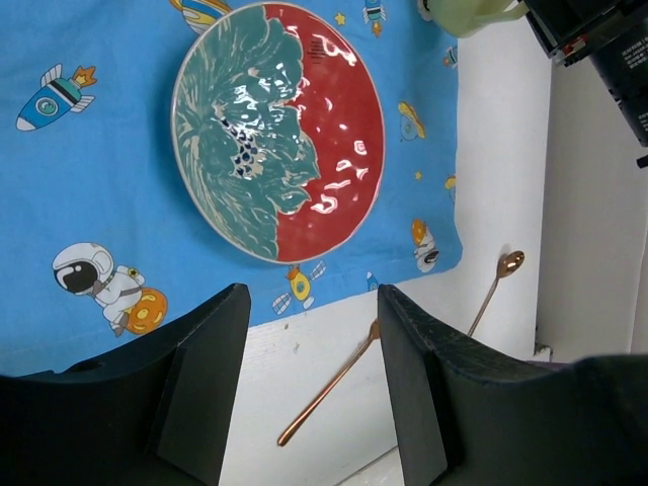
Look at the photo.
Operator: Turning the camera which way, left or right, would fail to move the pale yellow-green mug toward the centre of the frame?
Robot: left
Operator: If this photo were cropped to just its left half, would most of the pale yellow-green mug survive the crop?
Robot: no
